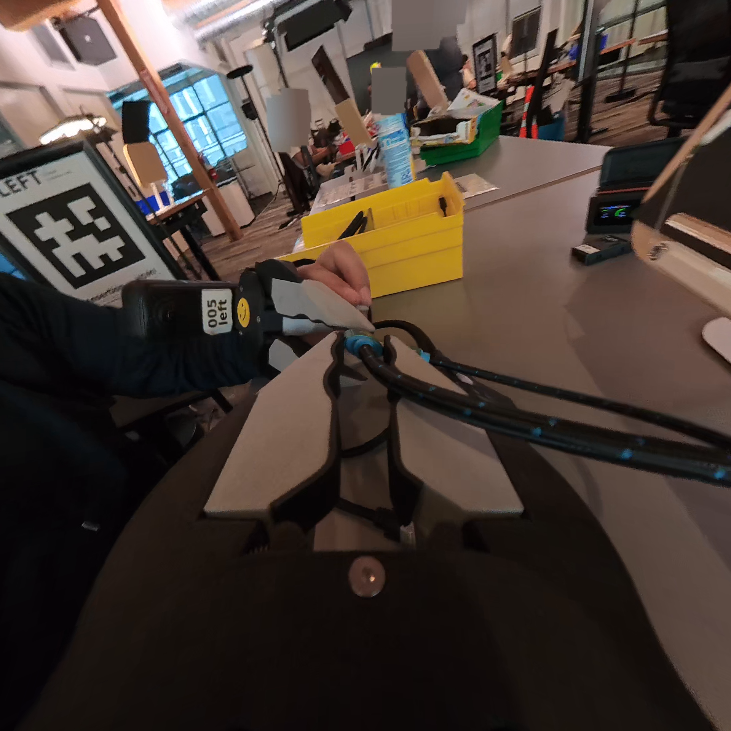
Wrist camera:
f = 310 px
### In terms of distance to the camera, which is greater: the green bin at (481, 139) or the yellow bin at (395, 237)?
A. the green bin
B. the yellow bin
A

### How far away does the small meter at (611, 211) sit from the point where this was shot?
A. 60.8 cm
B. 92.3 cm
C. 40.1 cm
C

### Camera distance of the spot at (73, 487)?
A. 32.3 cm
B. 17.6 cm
A

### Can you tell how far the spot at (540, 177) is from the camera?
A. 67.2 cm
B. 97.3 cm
A

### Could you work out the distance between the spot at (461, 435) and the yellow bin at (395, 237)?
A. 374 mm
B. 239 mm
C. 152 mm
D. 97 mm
A

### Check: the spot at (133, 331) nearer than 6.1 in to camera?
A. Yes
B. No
B

